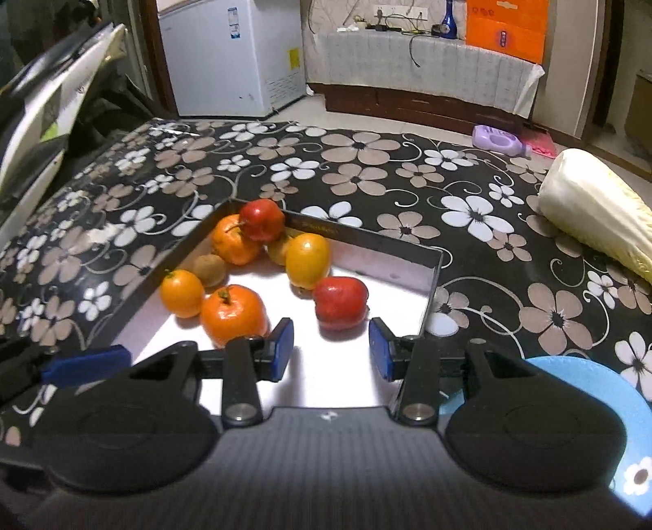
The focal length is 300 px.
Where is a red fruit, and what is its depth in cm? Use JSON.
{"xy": [340, 297], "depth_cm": 17.6}
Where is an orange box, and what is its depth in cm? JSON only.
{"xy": [505, 26], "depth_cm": 95.8}
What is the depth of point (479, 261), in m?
0.231
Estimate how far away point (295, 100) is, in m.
1.948
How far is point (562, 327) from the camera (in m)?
0.178
